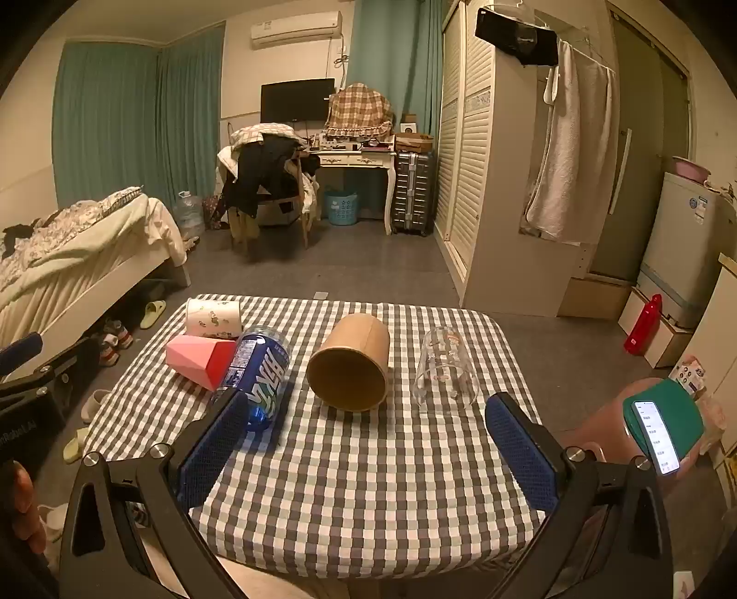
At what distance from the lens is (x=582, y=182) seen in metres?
0.940

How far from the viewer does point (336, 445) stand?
26.9cm

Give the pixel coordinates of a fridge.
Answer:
(682, 240)

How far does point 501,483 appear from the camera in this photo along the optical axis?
8.91 inches

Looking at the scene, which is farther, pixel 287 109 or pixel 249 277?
pixel 287 109

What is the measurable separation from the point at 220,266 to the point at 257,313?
161.4 centimetres

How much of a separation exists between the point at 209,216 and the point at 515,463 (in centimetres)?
304.1

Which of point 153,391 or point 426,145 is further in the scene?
point 426,145

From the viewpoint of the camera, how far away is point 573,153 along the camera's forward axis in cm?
85.0

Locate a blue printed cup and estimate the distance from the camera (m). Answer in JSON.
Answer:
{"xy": [258, 376], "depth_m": 0.268}

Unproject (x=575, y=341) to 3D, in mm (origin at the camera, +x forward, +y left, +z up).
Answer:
(1237, -1125, -171)

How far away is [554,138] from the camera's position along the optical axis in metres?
0.877

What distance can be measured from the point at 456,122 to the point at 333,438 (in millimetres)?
2013

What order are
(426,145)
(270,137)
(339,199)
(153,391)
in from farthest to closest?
(339,199), (426,145), (270,137), (153,391)

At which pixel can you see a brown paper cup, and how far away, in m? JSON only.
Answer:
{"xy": [351, 367], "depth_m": 0.346}

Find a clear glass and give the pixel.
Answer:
(445,369)

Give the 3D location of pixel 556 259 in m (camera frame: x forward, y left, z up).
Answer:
(1.208, -0.964, 0.259)

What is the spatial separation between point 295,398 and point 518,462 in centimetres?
28.5

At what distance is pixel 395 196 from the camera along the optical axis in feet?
7.307

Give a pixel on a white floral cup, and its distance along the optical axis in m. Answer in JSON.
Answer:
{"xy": [214, 317], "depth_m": 0.361}

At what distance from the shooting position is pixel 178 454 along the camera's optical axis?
5.9cm

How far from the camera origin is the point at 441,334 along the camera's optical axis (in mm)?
431

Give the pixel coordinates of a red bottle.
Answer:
(643, 325)
